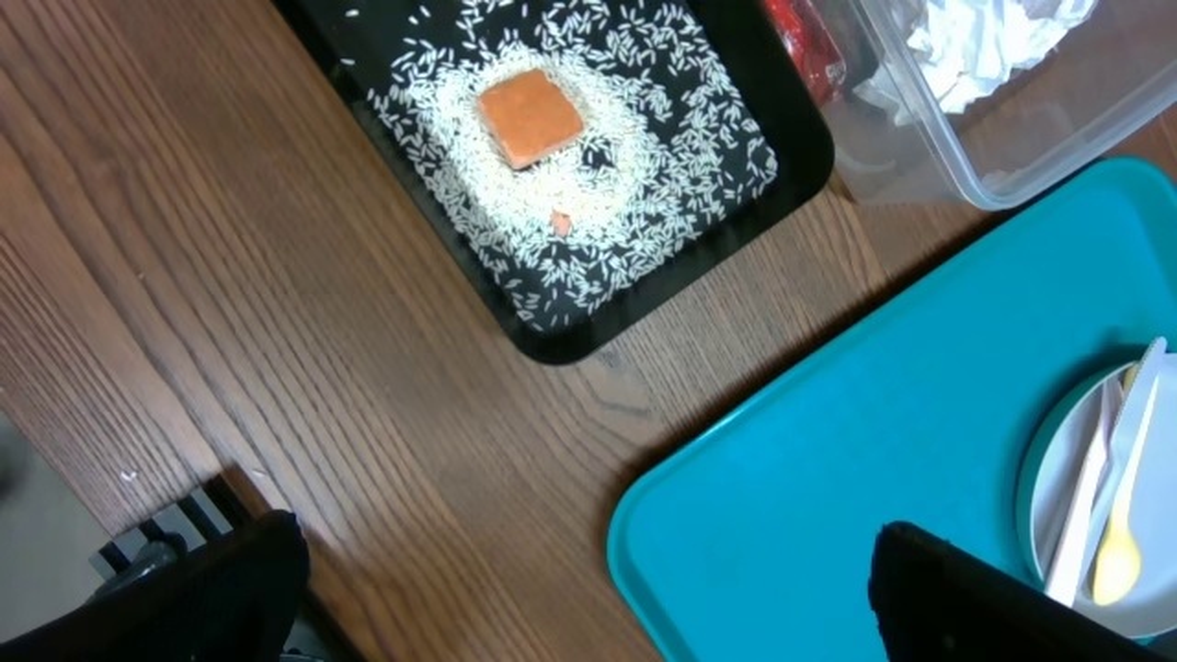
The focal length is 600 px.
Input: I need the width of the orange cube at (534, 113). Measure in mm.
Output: Roughly 39 mm
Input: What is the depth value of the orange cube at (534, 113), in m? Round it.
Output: Roughly 0.28 m
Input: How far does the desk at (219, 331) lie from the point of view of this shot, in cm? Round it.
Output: Roughly 29 cm
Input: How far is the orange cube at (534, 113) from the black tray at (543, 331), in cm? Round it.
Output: Roughly 11 cm
